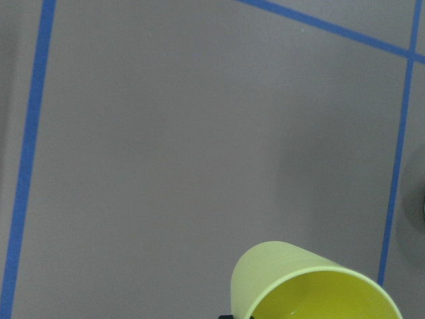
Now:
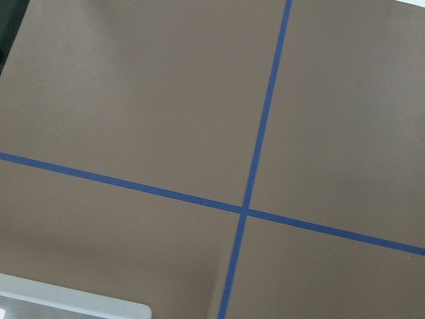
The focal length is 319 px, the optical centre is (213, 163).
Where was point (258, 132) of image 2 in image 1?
out of view
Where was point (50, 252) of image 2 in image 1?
out of view
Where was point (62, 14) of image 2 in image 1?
out of view
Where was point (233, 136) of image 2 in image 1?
out of view
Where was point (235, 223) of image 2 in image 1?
out of view
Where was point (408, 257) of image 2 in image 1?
[300, 31]
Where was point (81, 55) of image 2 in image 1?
out of view
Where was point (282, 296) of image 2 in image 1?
[130, 75]
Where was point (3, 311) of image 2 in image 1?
out of view
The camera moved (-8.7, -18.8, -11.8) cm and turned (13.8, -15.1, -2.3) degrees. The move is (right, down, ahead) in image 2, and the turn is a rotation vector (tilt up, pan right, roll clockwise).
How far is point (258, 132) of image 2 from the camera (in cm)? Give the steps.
Match in image 1: out of view, so can't triangulate
Depth by eye ~ 47.3 cm
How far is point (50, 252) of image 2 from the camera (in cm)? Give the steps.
Match in image 1: out of view, so can't triangulate
Depth by eye ~ 42.6 cm
